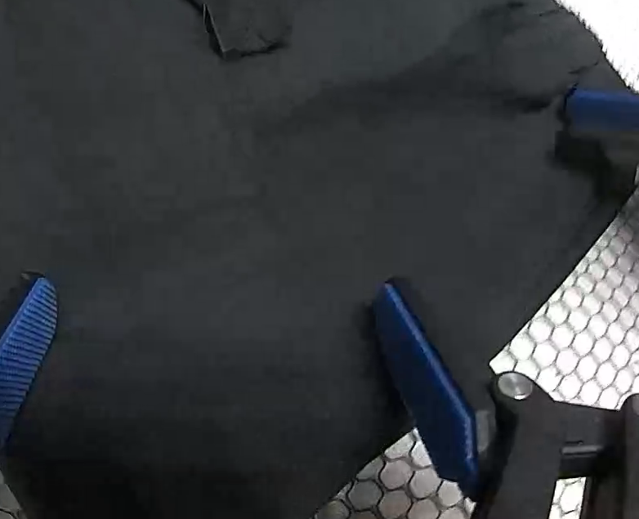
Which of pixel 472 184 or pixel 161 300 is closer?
pixel 161 300

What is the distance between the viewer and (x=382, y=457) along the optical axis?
0.13 meters

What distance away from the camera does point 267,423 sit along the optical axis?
12.0 centimetres

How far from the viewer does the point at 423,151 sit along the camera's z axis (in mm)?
167

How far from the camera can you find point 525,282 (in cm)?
15.8

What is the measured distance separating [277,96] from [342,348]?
8.4 centimetres

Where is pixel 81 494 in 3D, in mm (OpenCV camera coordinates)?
(-54, 62, 105)

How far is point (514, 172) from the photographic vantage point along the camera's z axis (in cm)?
17.3

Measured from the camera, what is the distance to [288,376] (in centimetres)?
12.4

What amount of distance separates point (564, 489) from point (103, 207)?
0.543 feet

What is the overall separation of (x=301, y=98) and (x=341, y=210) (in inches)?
1.61

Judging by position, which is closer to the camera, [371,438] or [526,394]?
[526,394]

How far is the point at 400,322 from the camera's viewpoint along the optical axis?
0.11 meters

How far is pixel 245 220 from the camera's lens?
14.1 cm

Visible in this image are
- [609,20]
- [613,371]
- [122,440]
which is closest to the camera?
[122,440]

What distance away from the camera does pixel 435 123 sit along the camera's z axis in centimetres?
17.3

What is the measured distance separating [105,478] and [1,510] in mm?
32

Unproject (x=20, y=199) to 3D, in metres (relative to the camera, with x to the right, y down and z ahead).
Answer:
(-0.091, -0.016, 0.133)

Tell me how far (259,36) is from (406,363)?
4.70 inches

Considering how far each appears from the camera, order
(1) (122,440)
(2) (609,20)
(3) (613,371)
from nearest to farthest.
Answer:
1. (1) (122,440)
2. (3) (613,371)
3. (2) (609,20)

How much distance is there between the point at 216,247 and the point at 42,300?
1.97 inches

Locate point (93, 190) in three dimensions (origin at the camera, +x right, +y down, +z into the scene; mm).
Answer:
(-67, -19, 137)

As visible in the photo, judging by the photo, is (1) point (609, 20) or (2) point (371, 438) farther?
(1) point (609, 20)
